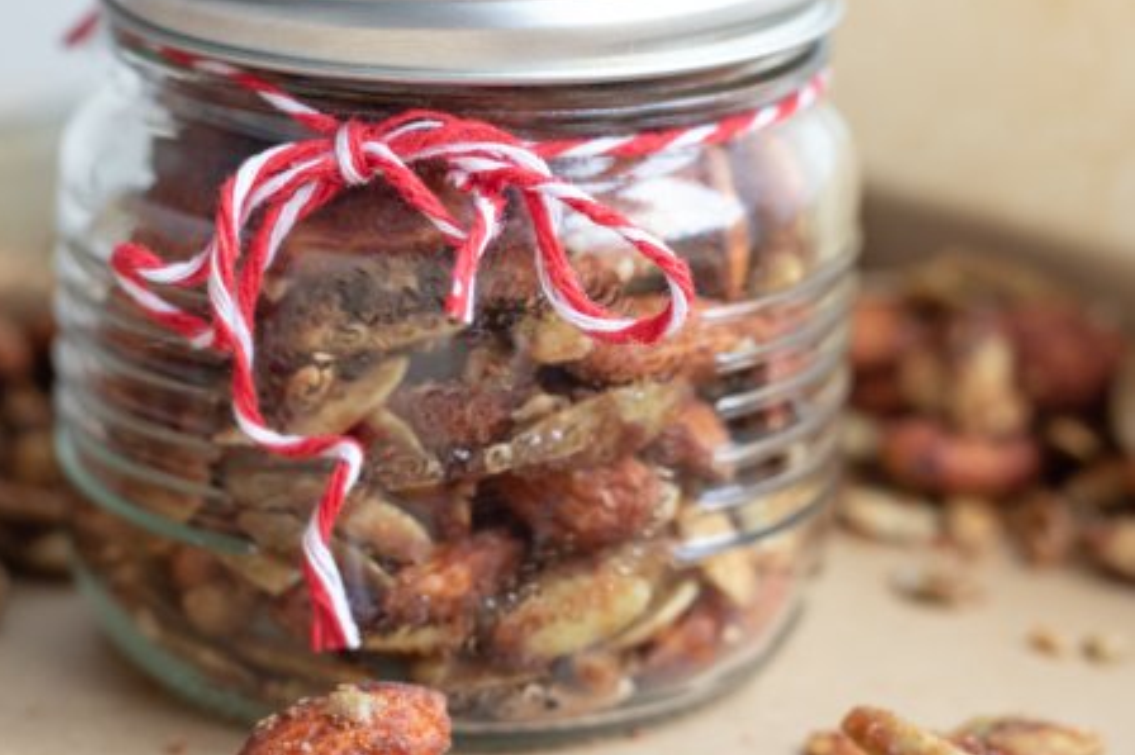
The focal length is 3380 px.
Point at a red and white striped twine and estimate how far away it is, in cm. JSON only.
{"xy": [393, 165], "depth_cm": 31.4}
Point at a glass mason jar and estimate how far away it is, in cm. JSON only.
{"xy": [355, 330], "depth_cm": 32.4}
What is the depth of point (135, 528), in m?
0.352
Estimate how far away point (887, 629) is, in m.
0.379
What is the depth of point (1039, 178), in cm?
42.0
